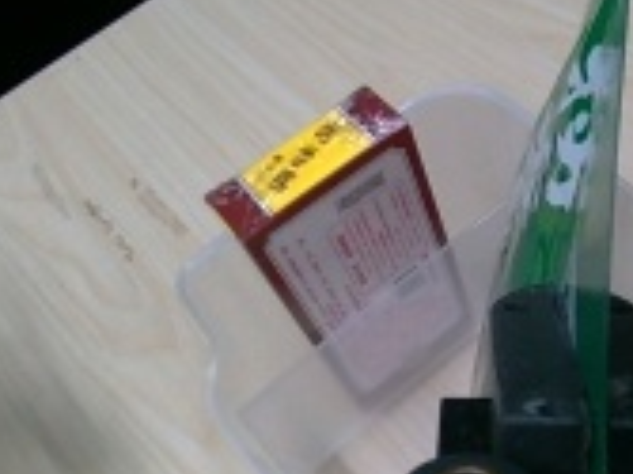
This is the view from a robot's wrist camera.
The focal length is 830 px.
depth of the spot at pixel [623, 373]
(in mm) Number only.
81

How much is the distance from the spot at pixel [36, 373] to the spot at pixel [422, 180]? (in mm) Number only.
221

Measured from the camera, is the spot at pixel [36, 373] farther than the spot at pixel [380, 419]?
yes

